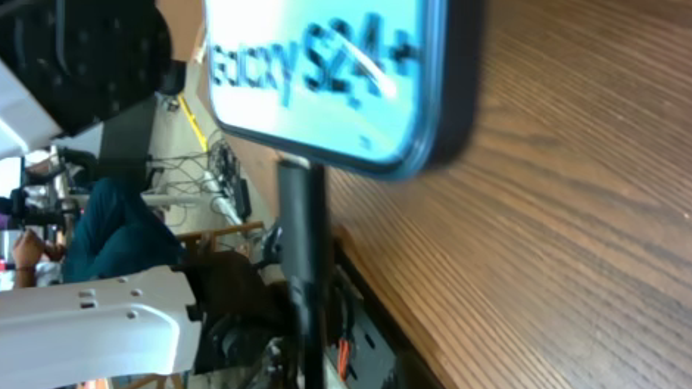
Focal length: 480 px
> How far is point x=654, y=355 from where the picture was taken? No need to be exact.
The depth of point x=654, y=355 is 25 cm.
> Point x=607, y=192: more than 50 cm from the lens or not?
no
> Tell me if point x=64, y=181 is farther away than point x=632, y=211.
yes
